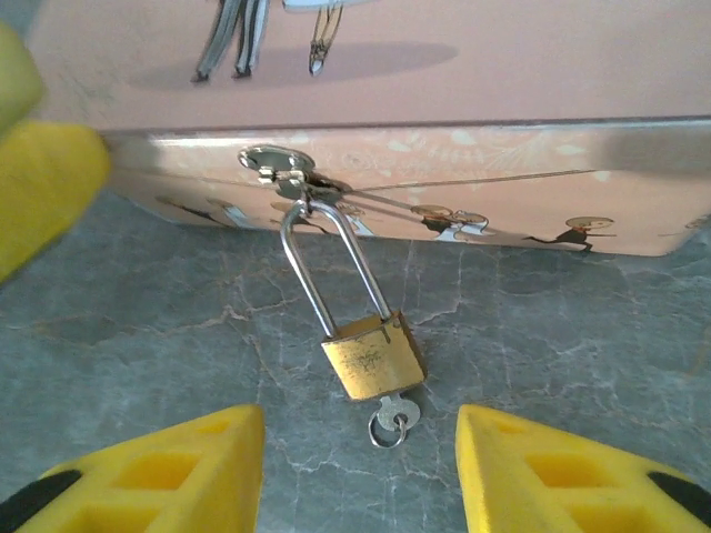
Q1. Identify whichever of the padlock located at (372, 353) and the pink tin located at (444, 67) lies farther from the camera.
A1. The padlock.

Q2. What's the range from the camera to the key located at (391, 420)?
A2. 16.5 cm.

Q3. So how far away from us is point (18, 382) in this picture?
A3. 23.5 cm.

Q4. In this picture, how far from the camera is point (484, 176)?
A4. 11.3 cm.

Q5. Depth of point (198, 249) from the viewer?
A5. 21.9 cm.

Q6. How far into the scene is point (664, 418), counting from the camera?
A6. 13.8 cm.

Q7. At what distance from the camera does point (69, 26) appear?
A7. 15.9 cm.

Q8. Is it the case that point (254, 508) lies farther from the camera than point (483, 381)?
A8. No.

